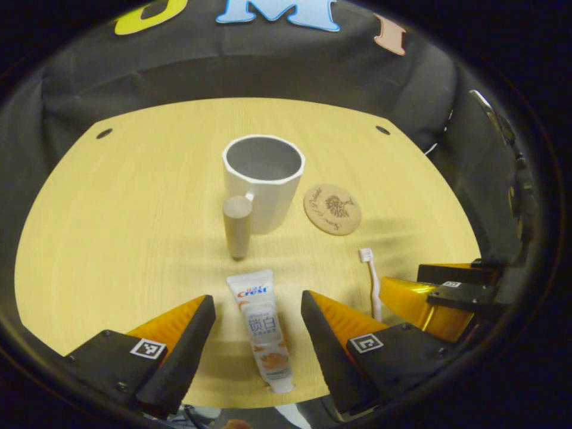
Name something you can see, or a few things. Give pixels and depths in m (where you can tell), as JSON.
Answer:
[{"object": "toothpaste", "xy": [261, 328], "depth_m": 0.141}, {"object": "cup", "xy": [264, 179]}, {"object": "desktop", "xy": [121, 238], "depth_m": 0.175}, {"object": "toothbrush", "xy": [376, 300], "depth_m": 0.185}, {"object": "coaster", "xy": [332, 208], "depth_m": 0.261}]

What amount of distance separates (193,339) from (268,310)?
88mm

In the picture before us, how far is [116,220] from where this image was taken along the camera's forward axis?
18.7cm

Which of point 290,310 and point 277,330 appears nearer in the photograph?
point 277,330

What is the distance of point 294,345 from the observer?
0.15 meters

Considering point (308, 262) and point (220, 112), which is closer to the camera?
point (308, 262)

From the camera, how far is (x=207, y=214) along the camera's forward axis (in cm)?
22.5

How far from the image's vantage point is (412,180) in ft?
1.23

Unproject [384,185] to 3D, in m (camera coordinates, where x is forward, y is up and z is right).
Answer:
(0.331, 0.063, 0.194)

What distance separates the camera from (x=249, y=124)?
0.40 meters

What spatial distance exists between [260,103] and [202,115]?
0.681 ft

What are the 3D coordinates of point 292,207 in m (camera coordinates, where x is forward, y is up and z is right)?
(0.255, 0.011, 0.009)

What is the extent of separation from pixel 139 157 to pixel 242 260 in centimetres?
31.3

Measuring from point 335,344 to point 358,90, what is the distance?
2.672ft

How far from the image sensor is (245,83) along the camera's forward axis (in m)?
0.50

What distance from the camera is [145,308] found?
13.5cm

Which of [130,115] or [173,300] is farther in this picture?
[130,115]

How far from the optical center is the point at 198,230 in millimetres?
208
